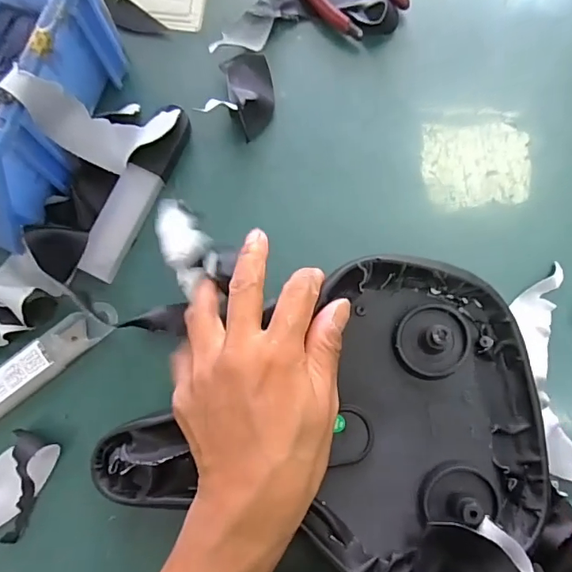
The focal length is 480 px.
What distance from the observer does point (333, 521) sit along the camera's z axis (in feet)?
0.769

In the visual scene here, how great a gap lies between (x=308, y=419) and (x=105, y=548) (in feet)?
0.636

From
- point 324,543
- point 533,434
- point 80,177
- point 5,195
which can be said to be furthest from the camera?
point 80,177

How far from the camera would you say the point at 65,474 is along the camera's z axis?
11.97 inches

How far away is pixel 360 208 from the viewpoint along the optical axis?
352 mm

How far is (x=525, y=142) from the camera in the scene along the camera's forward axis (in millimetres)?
344

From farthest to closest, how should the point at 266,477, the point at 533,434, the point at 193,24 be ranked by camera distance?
the point at 193,24 > the point at 533,434 > the point at 266,477

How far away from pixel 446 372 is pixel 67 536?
0.861ft

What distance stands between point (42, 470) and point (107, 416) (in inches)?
2.12

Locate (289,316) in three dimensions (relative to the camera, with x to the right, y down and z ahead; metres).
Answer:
(0.002, 0.017, 0.232)

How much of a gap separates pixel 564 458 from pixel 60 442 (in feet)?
1.070

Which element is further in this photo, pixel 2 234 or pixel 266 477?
pixel 2 234

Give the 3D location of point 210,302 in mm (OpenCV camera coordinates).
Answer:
(-41, 11, 267)

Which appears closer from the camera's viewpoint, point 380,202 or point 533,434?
point 533,434

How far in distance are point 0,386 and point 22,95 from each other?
174 millimetres

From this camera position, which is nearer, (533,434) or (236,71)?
(533,434)

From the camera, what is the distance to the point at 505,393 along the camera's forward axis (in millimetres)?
266

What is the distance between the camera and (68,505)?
0.982 feet

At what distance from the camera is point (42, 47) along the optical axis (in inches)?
11.62

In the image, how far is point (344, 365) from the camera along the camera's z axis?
26.3 centimetres

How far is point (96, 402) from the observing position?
12.41 inches

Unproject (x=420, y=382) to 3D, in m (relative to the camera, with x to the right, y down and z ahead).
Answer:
(0.077, 0.056, 0.265)

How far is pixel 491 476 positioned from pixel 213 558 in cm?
15.7
